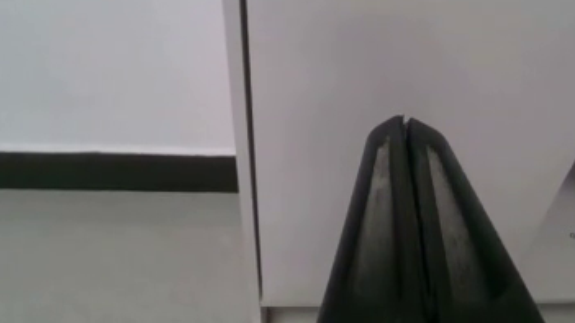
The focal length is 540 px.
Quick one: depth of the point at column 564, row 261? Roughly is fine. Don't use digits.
Fifty-six centimetres
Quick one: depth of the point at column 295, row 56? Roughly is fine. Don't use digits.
Thirty centimetres
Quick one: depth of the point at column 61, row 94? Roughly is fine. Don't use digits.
Seventy centimetres
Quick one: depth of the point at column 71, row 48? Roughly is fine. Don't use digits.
Sixty-five centimetres
